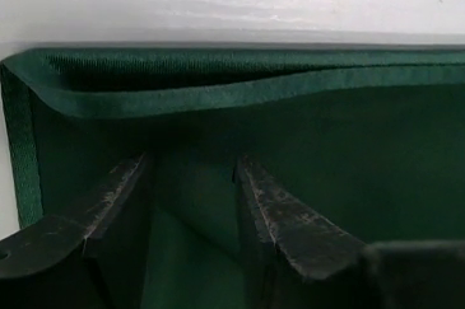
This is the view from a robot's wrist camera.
tcp to the fabric at pixel (403, 143) along the approach axis, how far
Answer:
approximately 3.5 centimetres
Which direction and how far sideways to align the fingertips with the fabric at pixel (403, 143)?
Answer:
right by 8.4 centimetres
